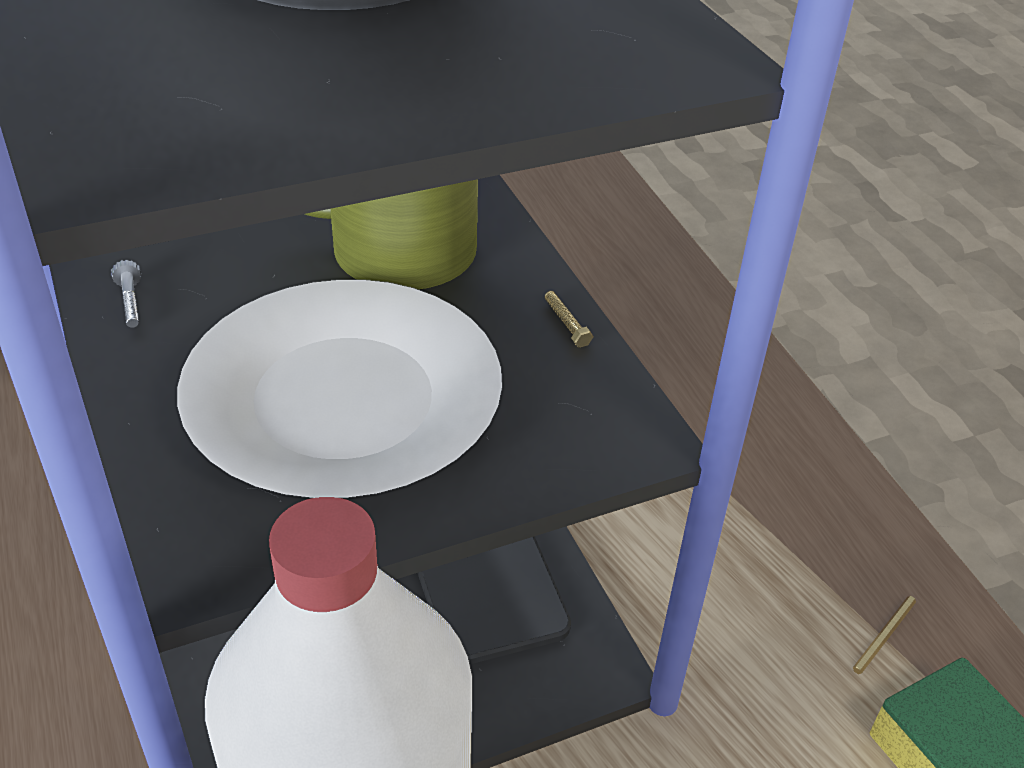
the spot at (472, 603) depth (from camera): 66.7 centimeters
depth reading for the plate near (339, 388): 53.3 centimeters
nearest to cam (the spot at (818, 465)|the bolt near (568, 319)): The bolt near (568, 319)
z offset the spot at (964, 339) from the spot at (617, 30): 152.1 centimeters
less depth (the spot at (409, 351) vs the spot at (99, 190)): The spot at (99, 190)
